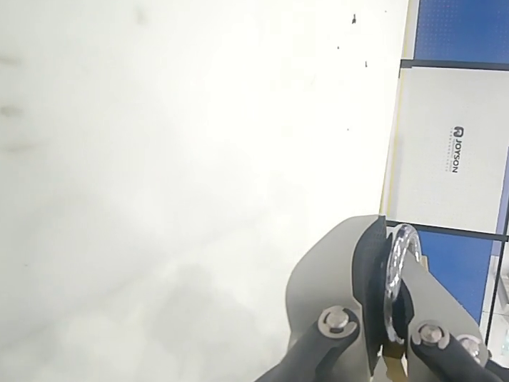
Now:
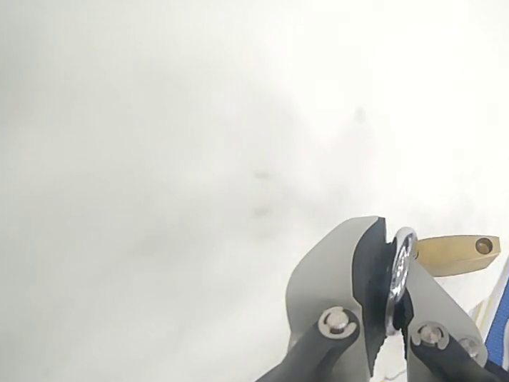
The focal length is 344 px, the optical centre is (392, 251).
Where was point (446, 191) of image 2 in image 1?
[279, 144]
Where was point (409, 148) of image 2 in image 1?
[215, 77]
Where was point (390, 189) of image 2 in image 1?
[202, 123]
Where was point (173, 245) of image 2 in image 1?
out of view
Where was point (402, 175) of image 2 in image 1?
[214, 109]
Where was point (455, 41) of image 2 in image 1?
out of view
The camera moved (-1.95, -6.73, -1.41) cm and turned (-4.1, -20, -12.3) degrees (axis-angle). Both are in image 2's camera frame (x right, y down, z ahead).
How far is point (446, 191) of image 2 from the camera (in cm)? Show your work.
Match in image 1: (279, 144)
Lens distortion: small
Corrected for the turn = (279, 144) rotated by (4.1, 20, 12.3) degrees = (428, 112)
Shift in y = 112 - 191 = -79 px
Pixels from centre = 112 - 251 = -139 px
Depth = (focal length * move down - pixels from centre * move ahead) / shift = (344 * (-6.73) - (-139) * (-1.41)) / (-79) = (-2315.12 - 195.99) / (-79) = -2511.11 / (-79) = 31.8 cm
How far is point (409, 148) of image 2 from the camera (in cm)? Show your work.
Match in image 1: (215, 77)
Lens distortion: too large to triangulate
Depth ≈ 23.8 cm
